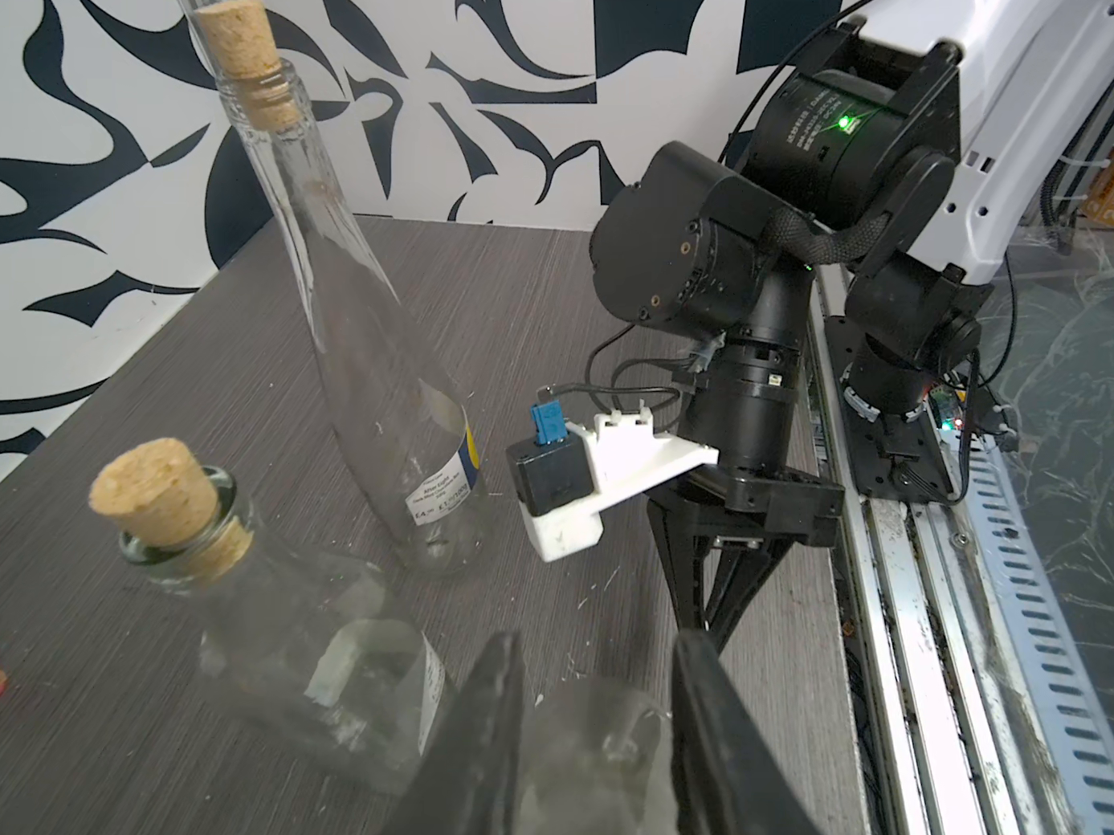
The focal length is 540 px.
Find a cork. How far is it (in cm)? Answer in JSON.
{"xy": [153, 492], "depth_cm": 13.5}
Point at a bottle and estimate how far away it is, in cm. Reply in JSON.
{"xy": [320, 663], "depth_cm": 18.7}
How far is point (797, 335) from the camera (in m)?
0.260
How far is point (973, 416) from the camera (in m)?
0.457
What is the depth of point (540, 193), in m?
0.760
